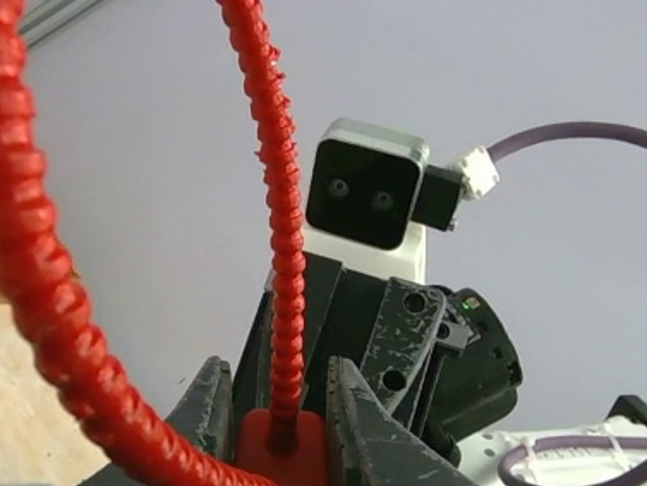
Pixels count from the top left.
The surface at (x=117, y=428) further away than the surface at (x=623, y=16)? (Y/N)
N
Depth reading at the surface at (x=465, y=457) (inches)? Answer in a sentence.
The picture puts the surface at (x=465, y=457) at a depth of 15.5 in.
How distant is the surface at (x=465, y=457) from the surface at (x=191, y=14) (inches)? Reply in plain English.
Straight-line distance, the surface at (x=191, y=14) to the surface at (x=465, y=457): 27.2 in.
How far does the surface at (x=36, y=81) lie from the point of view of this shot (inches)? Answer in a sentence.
The surface at (x=36, y=81) lies at roughly 34.3 in from the camera.
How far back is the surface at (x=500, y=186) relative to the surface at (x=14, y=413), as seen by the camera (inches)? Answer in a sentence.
From the viewpoint, the surface at (x=500, y=186) is farther than the surface at (x=14, y=413) by approximately 11.9 in.
